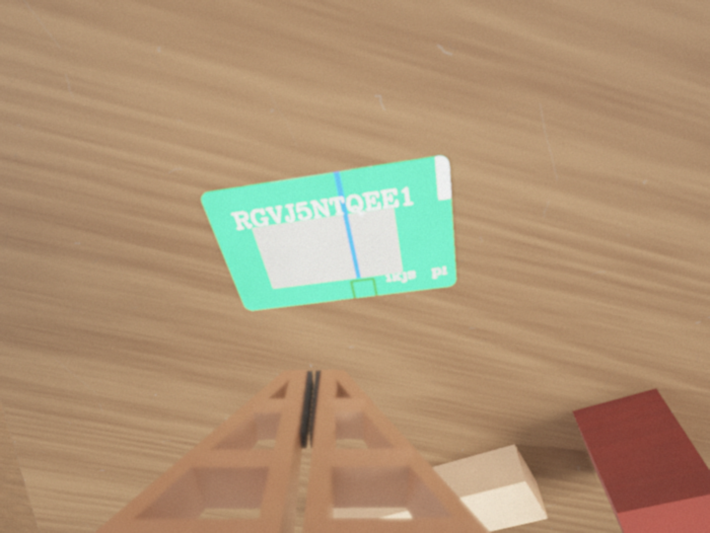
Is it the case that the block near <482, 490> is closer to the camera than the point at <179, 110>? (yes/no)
no
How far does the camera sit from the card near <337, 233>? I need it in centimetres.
16.6 centimetres
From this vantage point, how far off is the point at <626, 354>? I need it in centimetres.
19.9 centimetres
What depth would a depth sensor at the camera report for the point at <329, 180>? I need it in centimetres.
15.4 centimetres
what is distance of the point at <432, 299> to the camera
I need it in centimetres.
18.4 centimetres
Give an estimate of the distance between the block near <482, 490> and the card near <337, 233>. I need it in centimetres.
15.5 centimetres
